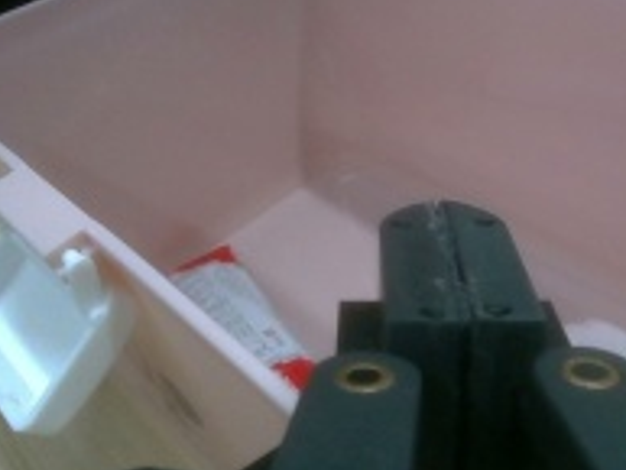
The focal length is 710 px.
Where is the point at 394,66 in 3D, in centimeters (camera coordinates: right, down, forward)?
(3.3, -6.8, 28.0)

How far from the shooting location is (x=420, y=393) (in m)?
0.068

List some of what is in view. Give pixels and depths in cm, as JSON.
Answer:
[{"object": "box", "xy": [497, 69], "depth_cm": 24.2}, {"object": "red-and-white packet", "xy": [241, 312], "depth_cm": 27.6}]

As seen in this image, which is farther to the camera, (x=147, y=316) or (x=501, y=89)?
(x=501, y=89)

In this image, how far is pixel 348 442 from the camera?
0.202 ft

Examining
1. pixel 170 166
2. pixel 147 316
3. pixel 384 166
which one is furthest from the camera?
pixel 384 166

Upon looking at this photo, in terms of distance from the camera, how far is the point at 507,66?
0.783 ft

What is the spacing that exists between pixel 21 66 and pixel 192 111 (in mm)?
69

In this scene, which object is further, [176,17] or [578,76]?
[176,17]

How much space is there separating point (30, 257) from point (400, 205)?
0.644ft

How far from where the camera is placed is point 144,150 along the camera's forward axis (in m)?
0.274

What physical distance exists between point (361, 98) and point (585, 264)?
117mm

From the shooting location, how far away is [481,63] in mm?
247

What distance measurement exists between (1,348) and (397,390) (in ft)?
0.353

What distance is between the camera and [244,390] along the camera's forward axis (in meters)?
0.092

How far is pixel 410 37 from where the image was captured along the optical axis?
26.7cm

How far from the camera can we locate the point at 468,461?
78 mm

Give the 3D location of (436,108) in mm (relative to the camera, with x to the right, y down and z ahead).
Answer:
(49, -50, 275)
